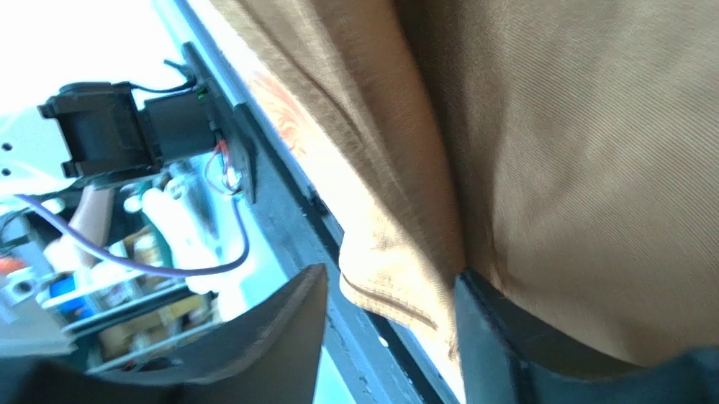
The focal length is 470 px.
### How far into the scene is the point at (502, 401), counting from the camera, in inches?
~3.2in

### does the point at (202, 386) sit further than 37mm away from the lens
Yes

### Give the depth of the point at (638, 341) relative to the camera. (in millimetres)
~114mm

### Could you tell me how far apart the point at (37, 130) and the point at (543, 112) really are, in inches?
~15.2in

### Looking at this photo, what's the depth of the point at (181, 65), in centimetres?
~53.1cm

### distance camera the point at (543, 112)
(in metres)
~0.120m

